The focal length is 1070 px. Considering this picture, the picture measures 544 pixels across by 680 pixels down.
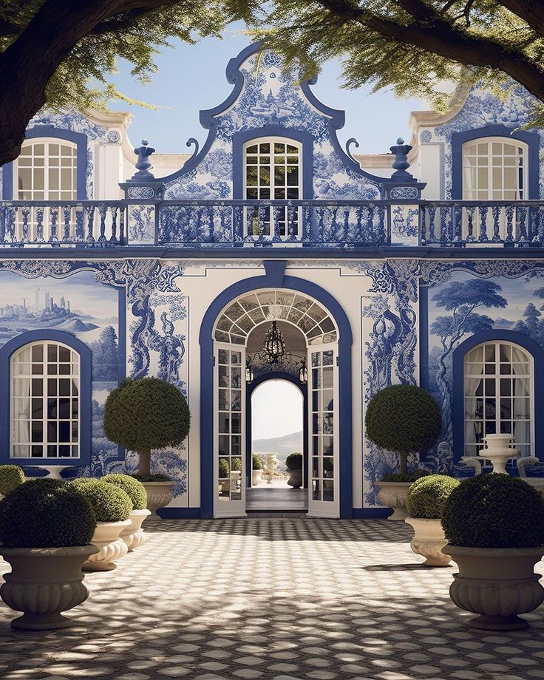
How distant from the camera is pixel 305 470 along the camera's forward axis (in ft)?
90.4

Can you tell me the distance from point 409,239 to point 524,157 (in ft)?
10.4

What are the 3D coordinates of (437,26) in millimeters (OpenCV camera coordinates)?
(1277, -2420, 8289)

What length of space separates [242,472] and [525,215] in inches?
248

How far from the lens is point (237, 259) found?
1748 centimetres

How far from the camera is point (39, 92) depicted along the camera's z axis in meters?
7.05

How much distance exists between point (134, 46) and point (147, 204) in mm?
8151

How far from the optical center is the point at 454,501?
793 cm

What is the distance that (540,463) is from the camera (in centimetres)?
1736

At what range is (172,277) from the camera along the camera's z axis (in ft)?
57.3

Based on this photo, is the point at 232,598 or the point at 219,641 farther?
the point at 232,598

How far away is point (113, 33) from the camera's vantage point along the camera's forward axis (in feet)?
29.5

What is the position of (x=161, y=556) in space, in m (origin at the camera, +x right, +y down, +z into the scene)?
(-1.28, 2.50, 12.38)

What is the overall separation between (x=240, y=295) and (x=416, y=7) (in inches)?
377

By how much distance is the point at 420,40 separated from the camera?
27.3 feet

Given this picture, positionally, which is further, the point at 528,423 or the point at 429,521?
the point at 528,423

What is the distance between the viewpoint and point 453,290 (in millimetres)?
17547

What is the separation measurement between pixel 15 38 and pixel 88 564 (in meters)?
5.27

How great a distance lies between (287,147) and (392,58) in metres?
9.40

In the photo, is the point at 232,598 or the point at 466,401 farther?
the point at 466,401

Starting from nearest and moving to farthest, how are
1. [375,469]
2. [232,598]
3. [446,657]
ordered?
[446,657], [232,598], [375,469]

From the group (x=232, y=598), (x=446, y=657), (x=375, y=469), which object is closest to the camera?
(x=446, y=657)

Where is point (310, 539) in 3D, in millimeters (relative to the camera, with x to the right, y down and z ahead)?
(502, 2637, 14141)
